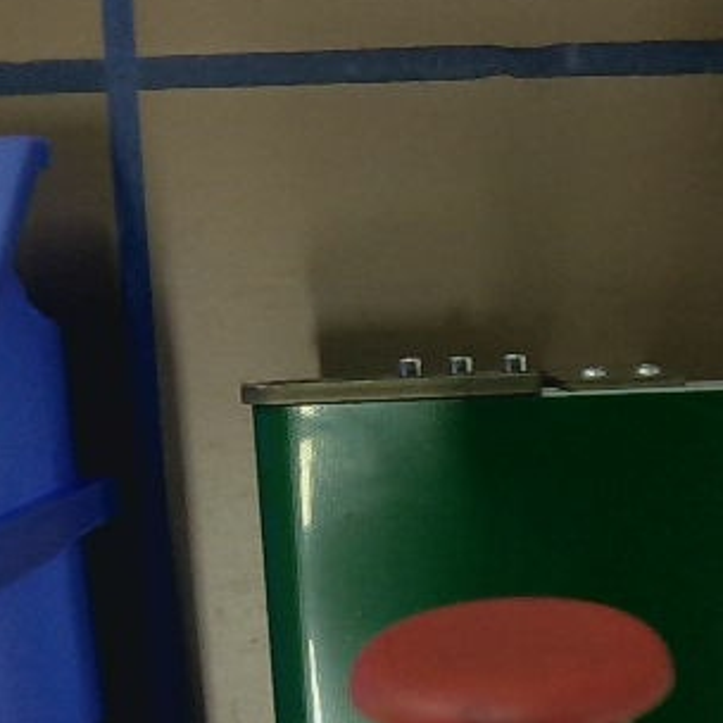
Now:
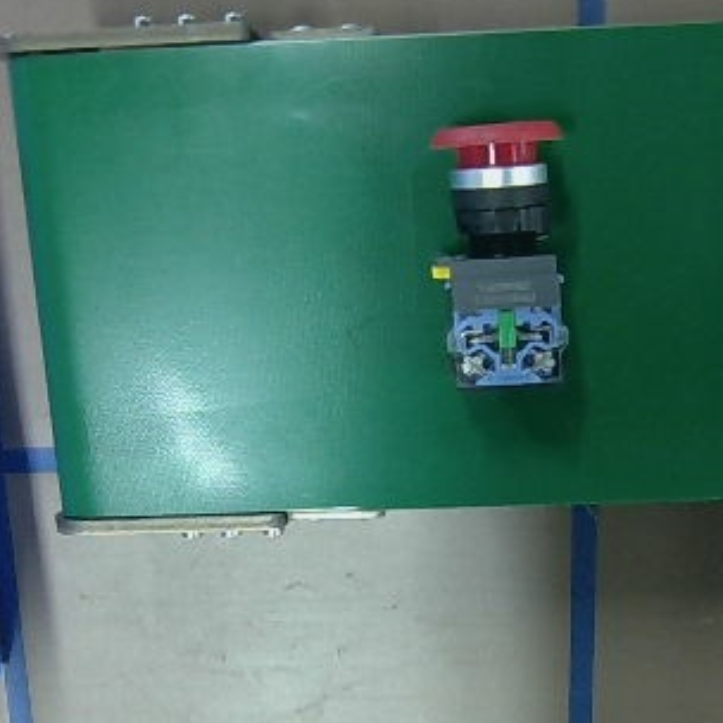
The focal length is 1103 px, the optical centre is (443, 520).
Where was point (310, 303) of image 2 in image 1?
hidden
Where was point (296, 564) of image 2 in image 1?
out of view
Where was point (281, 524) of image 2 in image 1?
out of view
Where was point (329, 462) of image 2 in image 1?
out of view
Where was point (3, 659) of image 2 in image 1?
out of view
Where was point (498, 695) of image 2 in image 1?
out of view
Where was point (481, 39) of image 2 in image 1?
out of view
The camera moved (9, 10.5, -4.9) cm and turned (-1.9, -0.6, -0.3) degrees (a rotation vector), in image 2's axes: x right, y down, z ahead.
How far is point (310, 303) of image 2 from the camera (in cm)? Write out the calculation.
Match in image 1: hidden, so can't triangulate
Estimated depth: about 36.1 cm
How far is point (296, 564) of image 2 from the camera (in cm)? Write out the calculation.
Match in image 1: out of view, so can't triangulate
Estimated depth: about 45.4 cm
